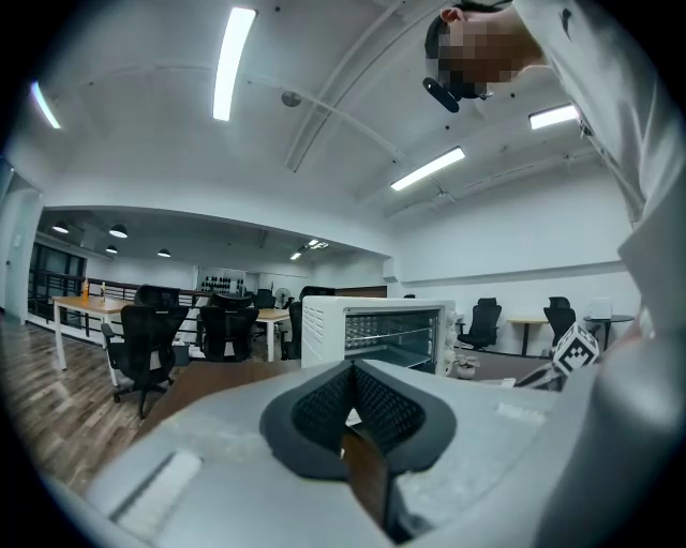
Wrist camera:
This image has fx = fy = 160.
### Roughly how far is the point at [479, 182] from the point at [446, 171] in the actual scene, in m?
about 0.613 m

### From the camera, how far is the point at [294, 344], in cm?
about 138.0 cm

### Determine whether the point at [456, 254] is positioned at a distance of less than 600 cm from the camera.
yes

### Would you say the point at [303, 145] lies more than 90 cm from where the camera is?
yes

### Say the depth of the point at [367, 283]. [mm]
about 4602 mm

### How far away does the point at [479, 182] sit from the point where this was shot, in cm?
about 207.2 cm

